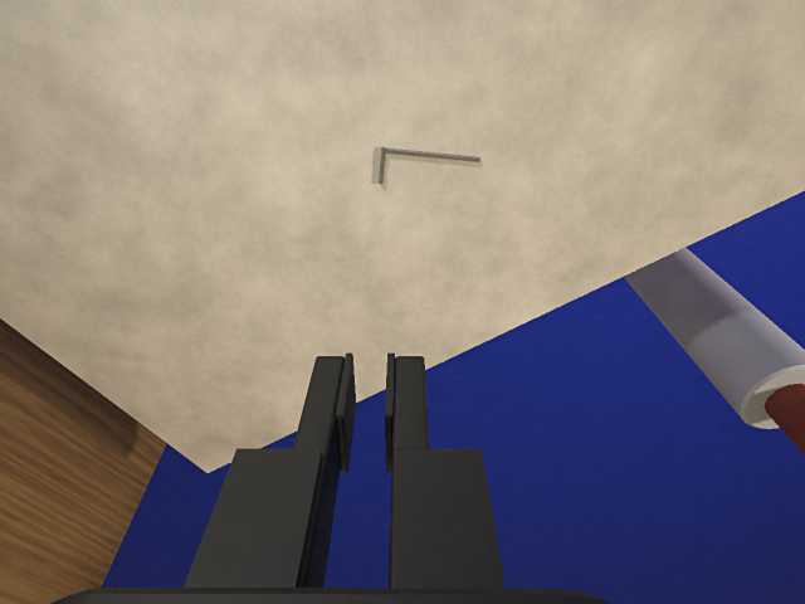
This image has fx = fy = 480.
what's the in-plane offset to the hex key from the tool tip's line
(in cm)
The offset is 2.1 centimeters to the right and 0.7 centimeters up.
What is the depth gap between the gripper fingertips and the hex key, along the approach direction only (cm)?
Close to 24.5 centimeters.
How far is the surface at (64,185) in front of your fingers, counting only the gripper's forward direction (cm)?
I'd say 23.7 centimeters.
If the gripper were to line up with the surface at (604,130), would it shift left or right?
For the surface at (604,130), it's right.
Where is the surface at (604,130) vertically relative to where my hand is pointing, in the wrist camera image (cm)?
2.2 centimeters up in the tool frame.
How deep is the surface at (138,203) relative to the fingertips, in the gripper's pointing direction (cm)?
That'd be 24.0 centimeters.
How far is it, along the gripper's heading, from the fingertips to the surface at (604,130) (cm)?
About 25.4 centimeters.
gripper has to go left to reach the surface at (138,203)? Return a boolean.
True
